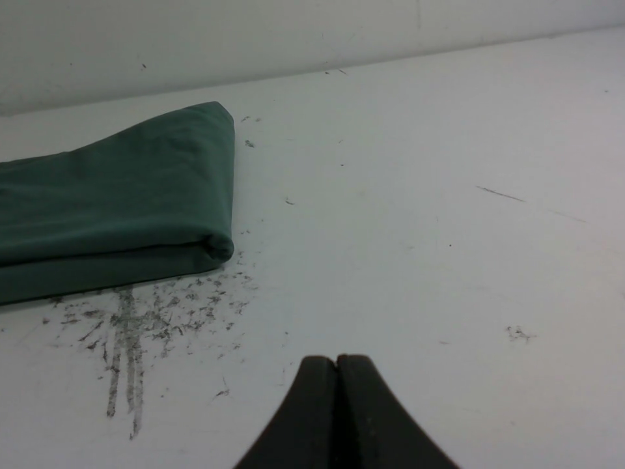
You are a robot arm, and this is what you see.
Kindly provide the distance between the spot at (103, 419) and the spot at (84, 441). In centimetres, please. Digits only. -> 1.6
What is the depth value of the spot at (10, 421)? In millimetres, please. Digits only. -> 339
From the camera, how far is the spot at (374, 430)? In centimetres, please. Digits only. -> 8.4
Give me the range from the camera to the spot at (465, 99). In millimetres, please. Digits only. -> 672
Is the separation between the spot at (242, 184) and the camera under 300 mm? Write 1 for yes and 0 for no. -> 0
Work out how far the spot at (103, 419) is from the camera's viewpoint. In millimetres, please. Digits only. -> 333
